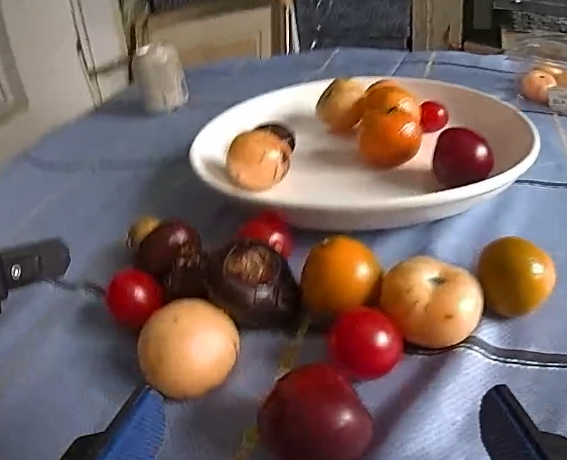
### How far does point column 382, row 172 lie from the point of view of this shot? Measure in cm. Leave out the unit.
30.8

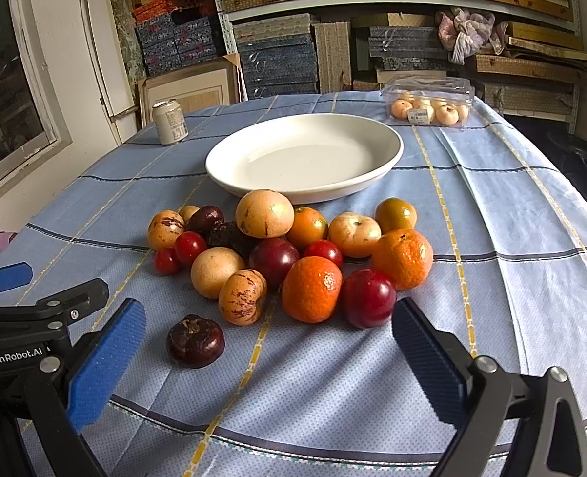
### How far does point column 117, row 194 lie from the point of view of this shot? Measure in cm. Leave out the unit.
42.8

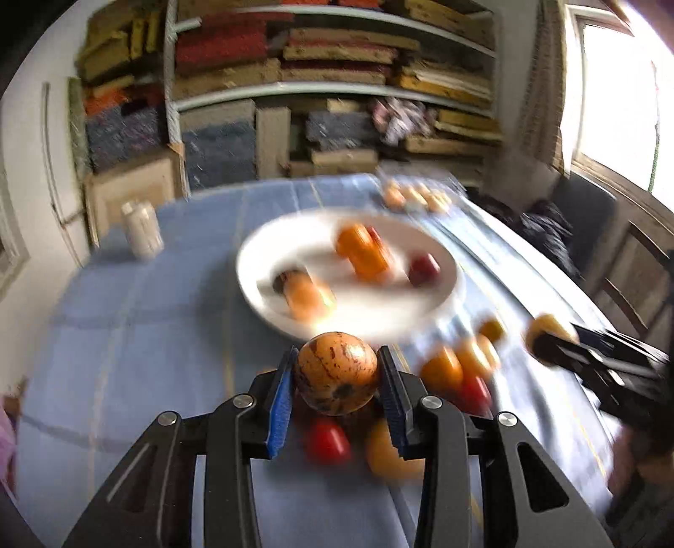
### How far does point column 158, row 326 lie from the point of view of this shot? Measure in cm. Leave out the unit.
23.9

